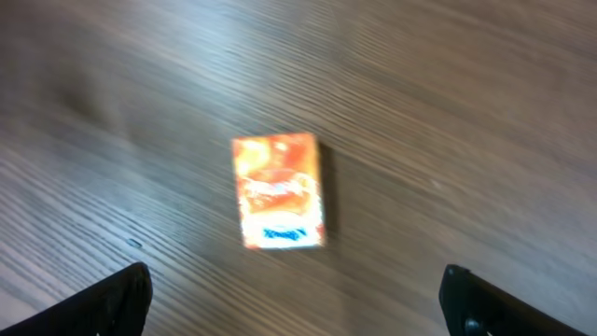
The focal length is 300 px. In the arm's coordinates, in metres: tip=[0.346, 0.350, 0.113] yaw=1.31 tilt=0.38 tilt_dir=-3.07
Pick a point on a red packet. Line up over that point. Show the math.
Red packet: pixel (276, 159)
Spot straight below the gripper: (316, 213)
Offset right in the picture ~ -0.025 m
Offset up in the picture ~ 0.034 m
Picture right, in the arm's axes = (cos(yaw), sin(yaw)) = (cos(1.31), sin(1.31)) = (0.258, 0.966)
Picture up, in the arm's axes = (-sin(yaw), cos(yaw)) = (-0.966, 0.258)
Move = offset right * picture right + offset up * picture up = -0.025 * (0.258, 0.966) + 0.034 * (-0.966, 0.258) = (-0.039, -0.015) m
Target = tip + move = (0.346, 0.350) + (-0.039, -0.015) = (0.307, 0.335) m
Length of the move = sqrt((-0.039)**2 + (-0.015)**2) = 0.042 m
Lined up to begin with (within 0.02 m)? 0.042 >= 0.02, so no
